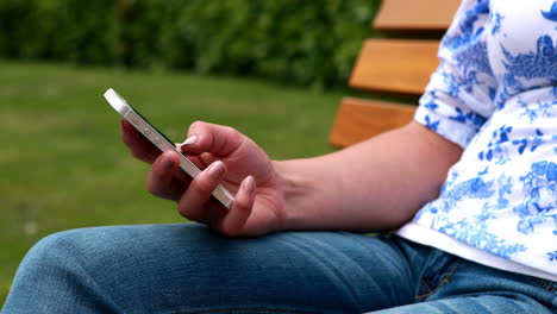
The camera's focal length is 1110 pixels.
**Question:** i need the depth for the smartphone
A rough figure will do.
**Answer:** 80 cm

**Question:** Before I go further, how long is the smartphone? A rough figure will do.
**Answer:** 12 cm

